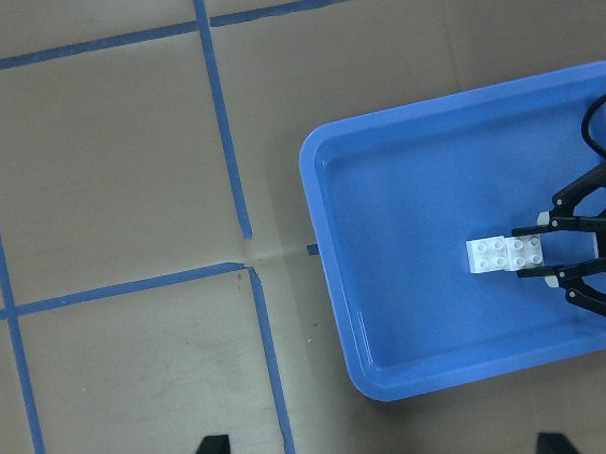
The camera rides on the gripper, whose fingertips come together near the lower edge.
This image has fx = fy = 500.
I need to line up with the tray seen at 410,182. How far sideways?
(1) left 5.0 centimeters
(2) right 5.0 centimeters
(2) right 5.0 centimeters
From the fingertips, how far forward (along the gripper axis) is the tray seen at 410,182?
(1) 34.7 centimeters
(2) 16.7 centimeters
(1) 34.7 centimeters
